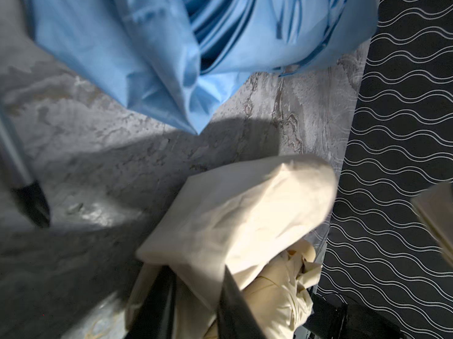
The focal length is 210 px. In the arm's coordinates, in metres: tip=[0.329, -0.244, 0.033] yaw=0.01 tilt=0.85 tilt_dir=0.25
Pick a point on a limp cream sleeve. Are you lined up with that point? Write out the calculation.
Limp cream sleeve: pixel (241, 215)
Where the gripper would land if lowered straight down: (167, 254)
Offset right in the image ≈ 0.013 m
Offset up in the image ≈ 0.029 m
Image right, in the arm's axes = (cos(yaw), sin(yaw)) = (cos(0.01), sin(0.01)) = (1.000, 0.010)
Image up, in the arm's axes = (-sin(yaw), cos(yaw)) = (-0.010, 1.000)
Move = offset right × image right + offset up × image up = 0.013 × (1.000, 0.010) + 0.029 × (-0.010, 1.000) = (0.013, 0.029) m
Goal = tip + move = (0.329, -0.244) + (0.013, 0.029) = (0.342, -0.215) m
Length of the move = √(0.013² + 0.029²) = 0.032 m
Lined up (within 0.02 m)? 0.032 ≥ 0.02, so no
